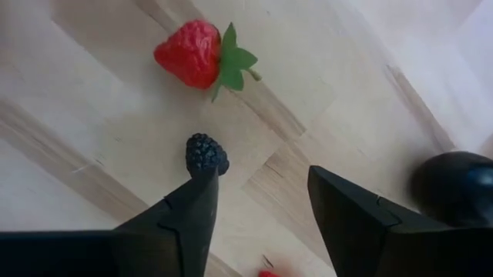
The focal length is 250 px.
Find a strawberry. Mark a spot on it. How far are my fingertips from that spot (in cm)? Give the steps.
Where the fingertips would meet: pixel (269, 179), depth ≈ 10.9 cm
Strawberry: pixel (204, 60), depth ≈ 11.5 cm
Ahead = object depth − fingertip depth = 11.5 − 10.9 = 0.6 cm
Right of the fingertips ≈ -2.9 cm
Down from the fingertips ≈ -5.4 cm
Distance = √(ahead² + right² + down²) = √(0.6² + (-2.9)² + (-5.4)²) = 6.2 cm
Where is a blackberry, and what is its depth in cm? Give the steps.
Position in the image: (206, 156)
Edges: (185, 155), (225, 153)
Apparent span = √((225 − 185)² + (155 − 153)²) = 40 px
Actual span ≈ 2.2 cm
Distance = focal length × actual span / apparent span = 250 × 2.2 / 40 = 13.8 cm
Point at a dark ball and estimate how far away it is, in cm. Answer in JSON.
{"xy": [452, 179], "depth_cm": 16.0}
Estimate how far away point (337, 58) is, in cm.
15.9
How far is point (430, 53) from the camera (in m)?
0.171
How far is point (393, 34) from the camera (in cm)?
16.4
